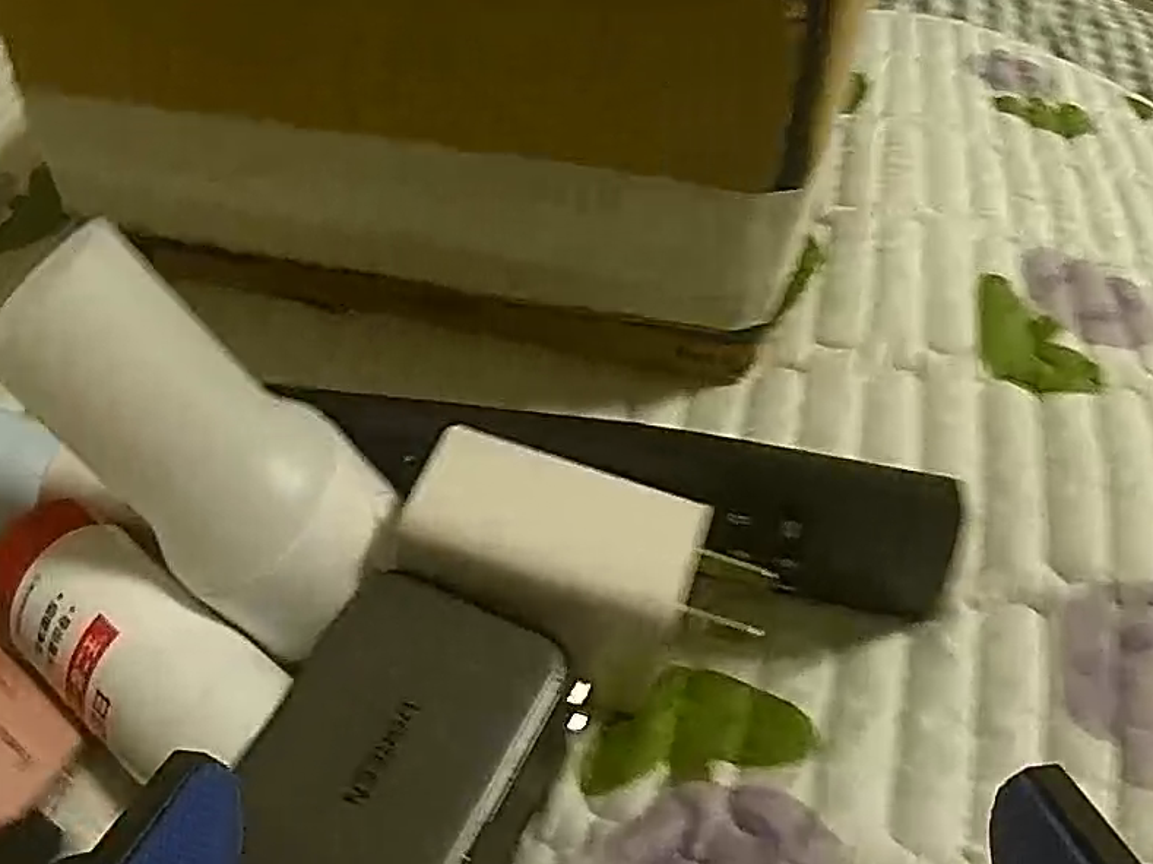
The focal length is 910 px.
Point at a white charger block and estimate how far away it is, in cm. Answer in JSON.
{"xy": [560, 546], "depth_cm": 15.0}
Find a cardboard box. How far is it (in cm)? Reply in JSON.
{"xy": [528, 38], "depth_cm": 15.0}
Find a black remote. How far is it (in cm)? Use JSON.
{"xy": [843, 532], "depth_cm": 16.4}
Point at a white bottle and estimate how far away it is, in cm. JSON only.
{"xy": [146, 665], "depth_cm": 14.2}
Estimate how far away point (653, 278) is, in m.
0.195
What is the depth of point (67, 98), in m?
0.184
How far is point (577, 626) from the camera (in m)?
0.151
